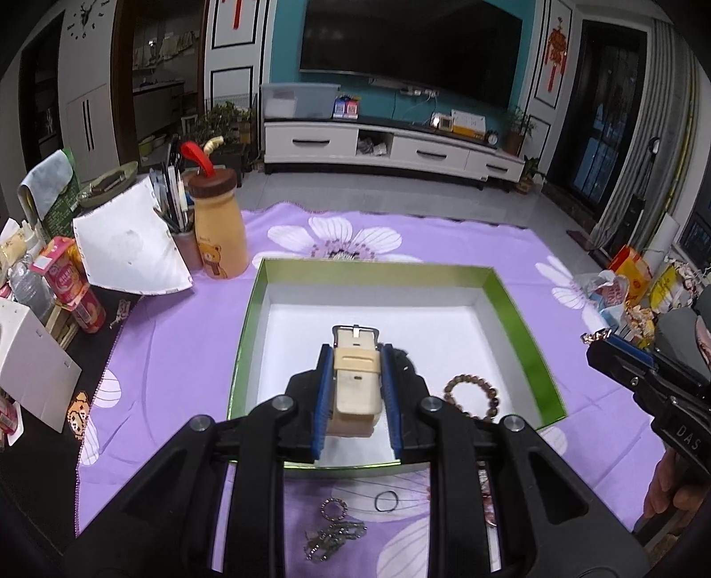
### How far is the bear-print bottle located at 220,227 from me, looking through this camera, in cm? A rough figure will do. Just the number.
30

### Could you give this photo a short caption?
Gripper holding a watch above a shallow box

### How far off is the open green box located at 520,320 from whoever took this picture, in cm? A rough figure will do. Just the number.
25

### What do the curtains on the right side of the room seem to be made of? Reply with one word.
Fabric

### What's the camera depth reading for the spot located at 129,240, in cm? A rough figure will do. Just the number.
28

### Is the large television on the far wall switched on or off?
The television appears to be switched off.

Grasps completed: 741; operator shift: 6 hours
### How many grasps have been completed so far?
741 grasps

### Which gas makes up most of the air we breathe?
Nitrogen

